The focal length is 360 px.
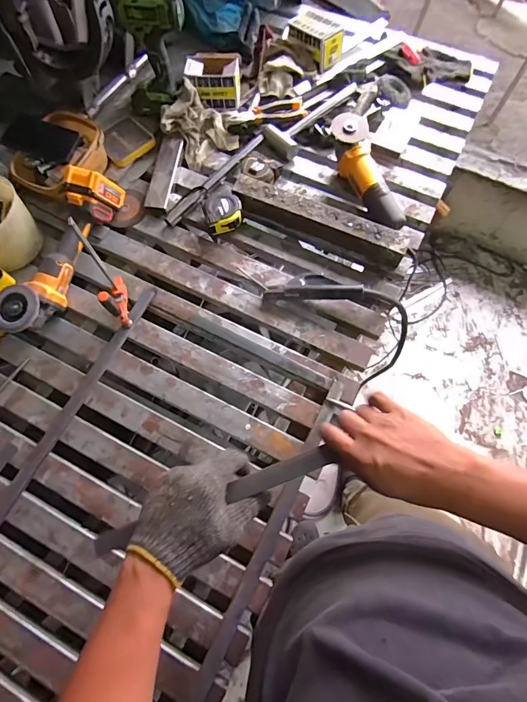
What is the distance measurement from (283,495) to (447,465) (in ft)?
1.111

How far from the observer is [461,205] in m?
1.622

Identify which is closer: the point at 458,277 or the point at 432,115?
the point at 432,115

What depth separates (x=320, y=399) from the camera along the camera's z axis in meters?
0.680

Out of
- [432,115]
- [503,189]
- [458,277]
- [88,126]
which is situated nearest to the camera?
[88,126]

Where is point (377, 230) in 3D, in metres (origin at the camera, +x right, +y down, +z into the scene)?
(0.235, -0.248, 0.742)

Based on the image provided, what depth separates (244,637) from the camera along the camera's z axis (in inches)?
22.44

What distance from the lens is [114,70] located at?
0.915 metres

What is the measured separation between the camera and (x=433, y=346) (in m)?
1.580

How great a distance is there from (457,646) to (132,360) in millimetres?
630

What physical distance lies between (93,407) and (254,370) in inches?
12.46

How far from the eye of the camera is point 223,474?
41.1cm

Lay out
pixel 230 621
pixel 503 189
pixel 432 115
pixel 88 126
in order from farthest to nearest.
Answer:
pixel 503 189 > pixel 432 115 > pixel 88 126 > pixel 230 621

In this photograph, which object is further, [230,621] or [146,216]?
[146,216]

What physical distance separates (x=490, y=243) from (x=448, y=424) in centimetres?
90.0

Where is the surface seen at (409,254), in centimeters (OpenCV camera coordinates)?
(31.7, -20.8, 78.1)

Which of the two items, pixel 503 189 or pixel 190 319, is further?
pixel 503 189

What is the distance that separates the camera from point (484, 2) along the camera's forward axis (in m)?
1.904

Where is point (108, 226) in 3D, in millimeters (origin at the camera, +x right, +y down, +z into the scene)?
(-348, -279, 809)

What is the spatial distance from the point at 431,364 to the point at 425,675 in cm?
143.2

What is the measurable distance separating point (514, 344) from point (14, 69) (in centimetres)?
200.9

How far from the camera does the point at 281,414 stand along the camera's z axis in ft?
2.240

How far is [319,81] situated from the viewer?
0.904 m
